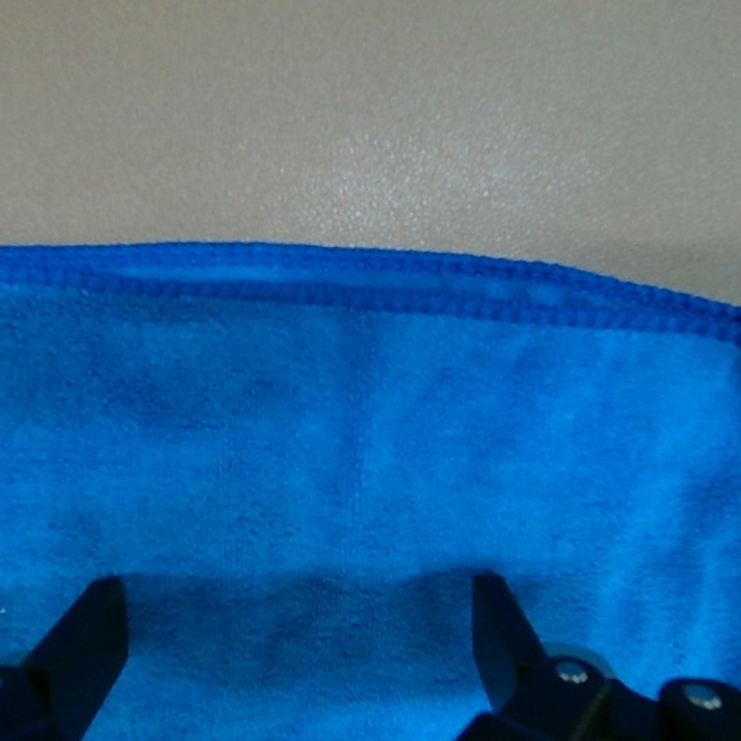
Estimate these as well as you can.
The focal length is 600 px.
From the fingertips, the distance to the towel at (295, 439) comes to 5.0 cm.
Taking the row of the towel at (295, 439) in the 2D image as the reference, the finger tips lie below it.
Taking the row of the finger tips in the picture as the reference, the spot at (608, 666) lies below it.
